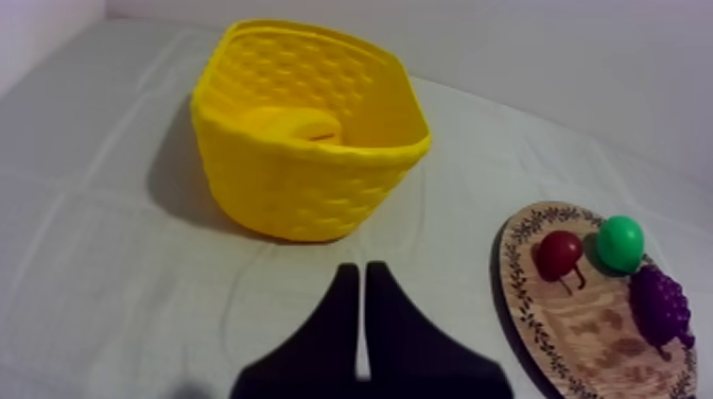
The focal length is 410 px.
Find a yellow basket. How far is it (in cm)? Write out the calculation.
Position in the image: (298, 187)
Opposite edges: (194, 92), (405, 172)
Apparent span = √((405 - 194)² + (172 - 92)²) = 226 px
Real span ≈ 17.8 cm
Depth = focal length × real span / apparent span = 410 × 17.8 / 226 = 32.3 cm
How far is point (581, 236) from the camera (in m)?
0.487
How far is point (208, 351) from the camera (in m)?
0.268
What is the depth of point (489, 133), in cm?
63.5
